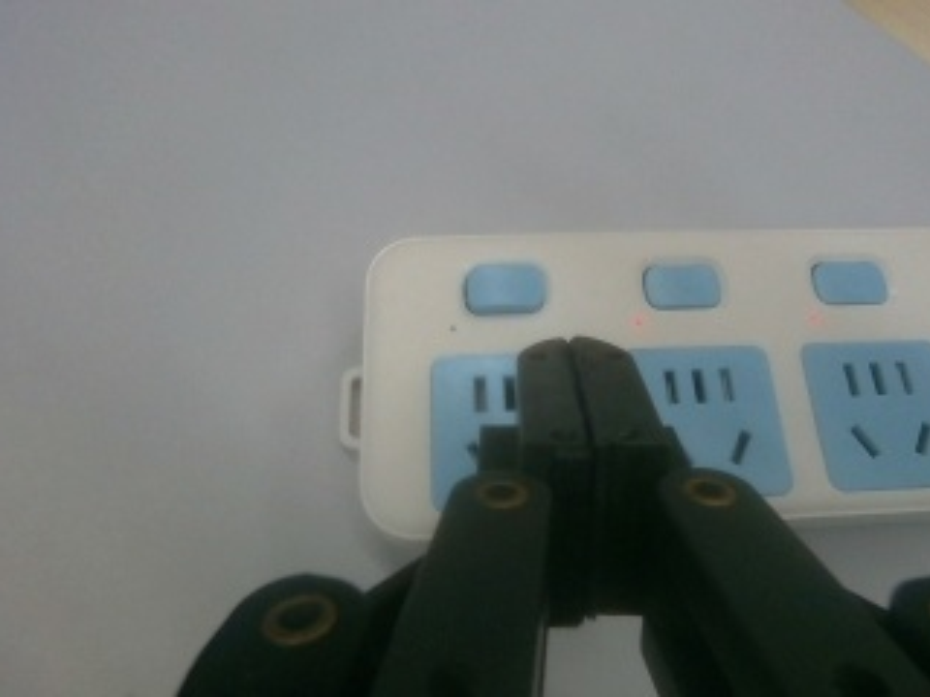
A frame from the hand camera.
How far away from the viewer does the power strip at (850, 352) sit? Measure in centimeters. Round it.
15
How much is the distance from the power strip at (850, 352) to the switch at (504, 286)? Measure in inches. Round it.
3
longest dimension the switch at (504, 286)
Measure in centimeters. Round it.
2
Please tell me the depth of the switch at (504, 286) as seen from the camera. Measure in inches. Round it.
6
